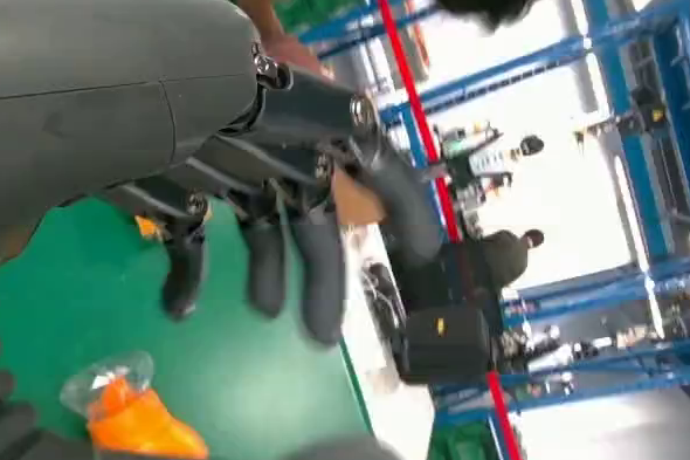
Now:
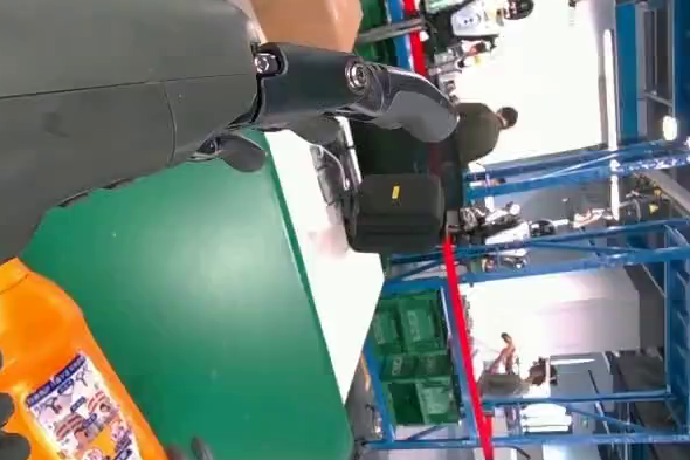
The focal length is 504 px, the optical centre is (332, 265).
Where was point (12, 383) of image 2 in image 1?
out of view
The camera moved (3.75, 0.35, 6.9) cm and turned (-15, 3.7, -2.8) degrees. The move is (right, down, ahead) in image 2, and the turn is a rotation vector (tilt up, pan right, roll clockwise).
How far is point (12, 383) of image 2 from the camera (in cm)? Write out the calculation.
In image 1: out of view, so can't triangulate
Depth by eye ≈ 27.9 cm
